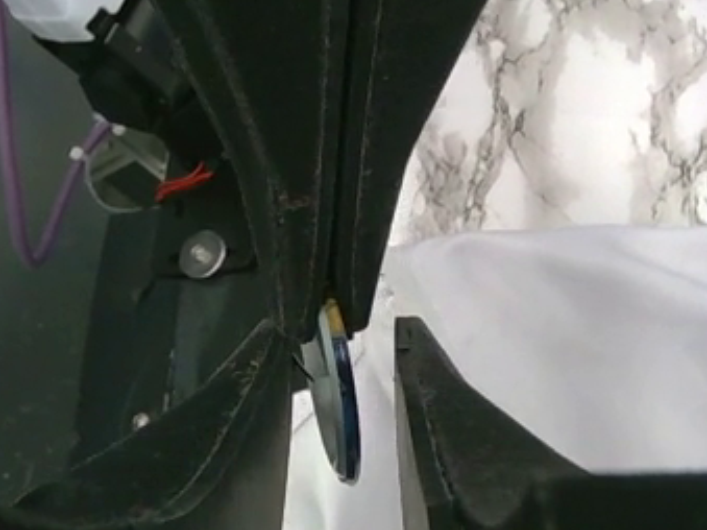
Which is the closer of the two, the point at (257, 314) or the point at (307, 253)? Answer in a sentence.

Of the point at (257, 314) and the point at (307, 253), the one in front from the camera's view is the point at (307, 253).

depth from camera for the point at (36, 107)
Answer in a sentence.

By my estimate, the point at (36, 107) is 59.6 centimetres from the camera.

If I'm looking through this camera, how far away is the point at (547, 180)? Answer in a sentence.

The point at (547, 180) has a depth from the camera of 42.5 centimetres.

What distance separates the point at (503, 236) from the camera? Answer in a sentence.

From the viewpoint of this photo, the point at (503, 236) is 26.2 centimetres away.

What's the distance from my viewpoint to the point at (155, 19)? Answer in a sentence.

The camera depth at the point at (155, 19) is 38.8 centimetres.

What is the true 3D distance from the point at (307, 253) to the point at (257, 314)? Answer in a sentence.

The point at (257, 314) lies at a distance from the point at (307, 253) of about 34.9 centimetres.

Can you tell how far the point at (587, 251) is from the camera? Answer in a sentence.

Seen from the camera, the point at (587, 251) lies at a depth of 26.3 centimetres.

